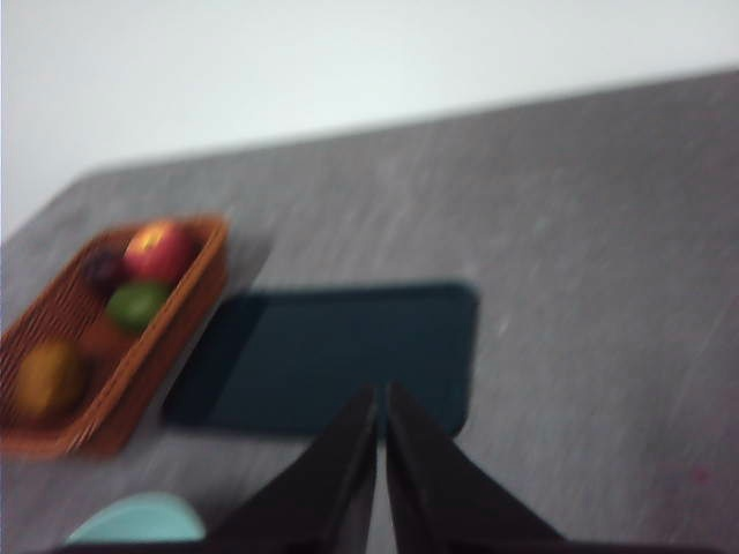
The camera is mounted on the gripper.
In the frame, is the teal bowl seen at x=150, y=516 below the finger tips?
yes

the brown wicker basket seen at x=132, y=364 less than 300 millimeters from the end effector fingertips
no

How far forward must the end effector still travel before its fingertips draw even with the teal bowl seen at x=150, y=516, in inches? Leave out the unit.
6.1

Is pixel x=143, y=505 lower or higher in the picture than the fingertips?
lower

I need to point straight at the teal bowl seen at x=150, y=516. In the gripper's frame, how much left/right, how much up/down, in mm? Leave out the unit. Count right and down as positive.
(-148, 195)

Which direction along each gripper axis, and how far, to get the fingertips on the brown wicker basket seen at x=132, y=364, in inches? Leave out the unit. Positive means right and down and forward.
(-8.0, 5.9, 10.6)

